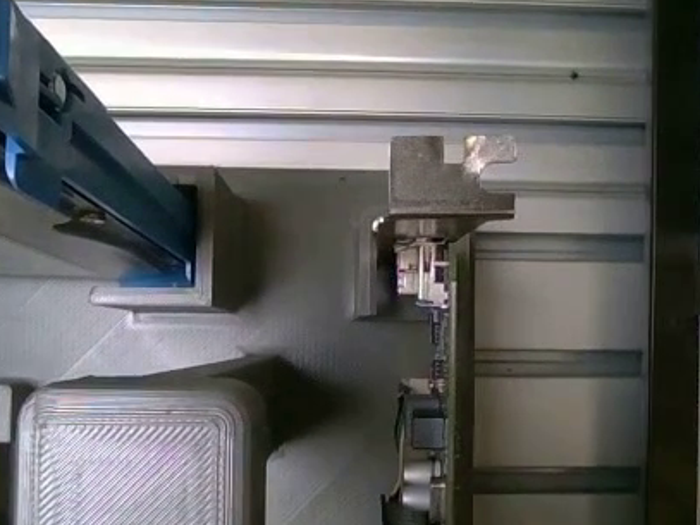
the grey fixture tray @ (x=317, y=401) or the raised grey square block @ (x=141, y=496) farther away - The grey fixture tray.
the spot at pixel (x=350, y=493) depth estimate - 8.4 in.
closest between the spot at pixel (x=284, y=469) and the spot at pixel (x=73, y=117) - The spot at pixel (x=73, y=117).
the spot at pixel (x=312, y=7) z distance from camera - 9.5 in.
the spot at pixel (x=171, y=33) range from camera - 9.4 in.
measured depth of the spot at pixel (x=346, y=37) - 9.5 in.
